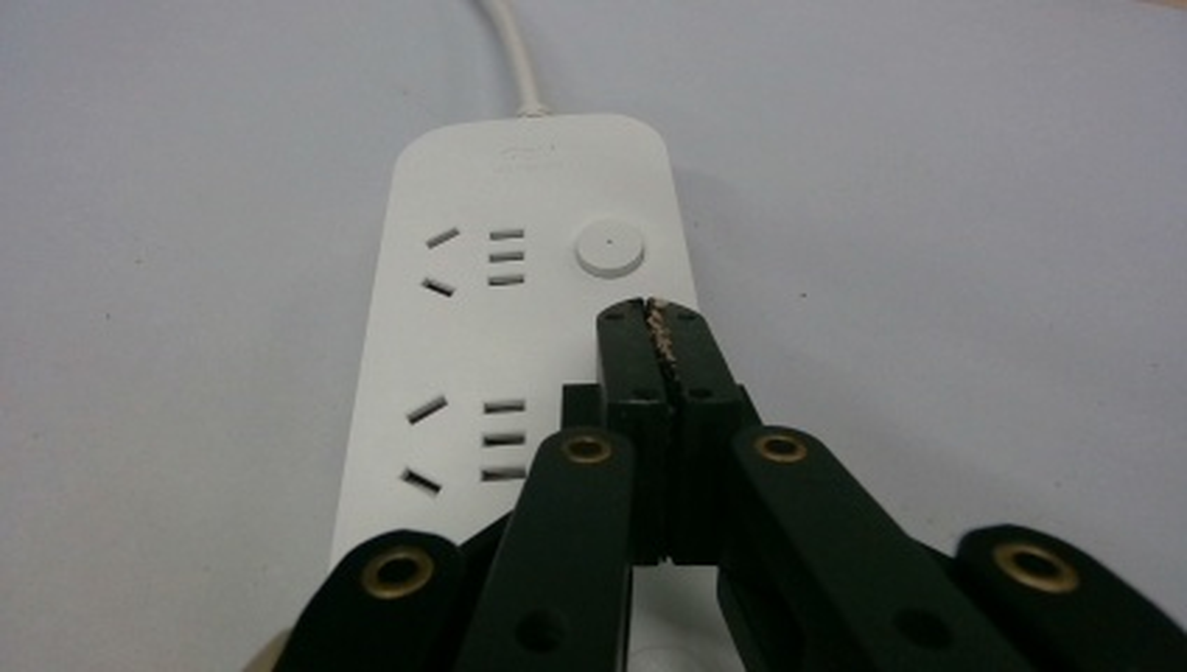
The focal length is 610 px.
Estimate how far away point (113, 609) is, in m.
0.12
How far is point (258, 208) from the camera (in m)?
0.19
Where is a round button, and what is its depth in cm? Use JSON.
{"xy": [611, 239], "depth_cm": 12.7}
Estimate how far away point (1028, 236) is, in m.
0.17
